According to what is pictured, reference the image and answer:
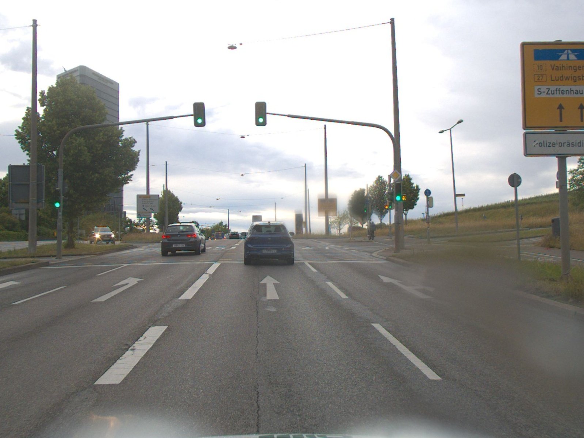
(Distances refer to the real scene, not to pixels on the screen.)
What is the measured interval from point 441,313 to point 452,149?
3952cm

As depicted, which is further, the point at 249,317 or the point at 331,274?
the point at 331,274

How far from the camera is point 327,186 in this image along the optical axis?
63.0 metres

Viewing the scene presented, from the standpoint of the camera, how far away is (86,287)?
1421cm

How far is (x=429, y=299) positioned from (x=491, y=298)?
1301 mm

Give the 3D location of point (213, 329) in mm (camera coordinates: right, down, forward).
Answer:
(-1106, 1477, 8277)

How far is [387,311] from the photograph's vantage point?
10.0 meters

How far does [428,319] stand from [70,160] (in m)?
27.4

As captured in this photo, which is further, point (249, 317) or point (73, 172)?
point (73, 172)

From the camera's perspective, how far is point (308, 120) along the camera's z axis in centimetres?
2743

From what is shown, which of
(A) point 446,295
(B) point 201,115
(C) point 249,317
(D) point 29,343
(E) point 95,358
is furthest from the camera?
(B) point 201,115

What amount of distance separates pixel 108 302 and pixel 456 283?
26.4ft

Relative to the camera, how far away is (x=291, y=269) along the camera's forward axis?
1884cm

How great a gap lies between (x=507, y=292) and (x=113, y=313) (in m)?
7.74

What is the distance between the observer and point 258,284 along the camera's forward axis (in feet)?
46.1

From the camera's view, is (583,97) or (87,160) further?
(87,160)

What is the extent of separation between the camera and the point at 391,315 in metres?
9.48

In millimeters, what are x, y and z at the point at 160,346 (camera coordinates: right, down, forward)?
(-1588, 1466, 7095)

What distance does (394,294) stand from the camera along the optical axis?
12437 mm

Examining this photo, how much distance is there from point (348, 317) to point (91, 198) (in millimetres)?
27364

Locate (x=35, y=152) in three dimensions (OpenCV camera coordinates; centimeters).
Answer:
(-1350, -336, 3061)

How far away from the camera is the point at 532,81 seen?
1266 centimetres

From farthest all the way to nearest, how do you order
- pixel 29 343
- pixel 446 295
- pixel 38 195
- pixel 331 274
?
pixel 38 195
pixel 331 274
pixel 446 295
pixel 29 343
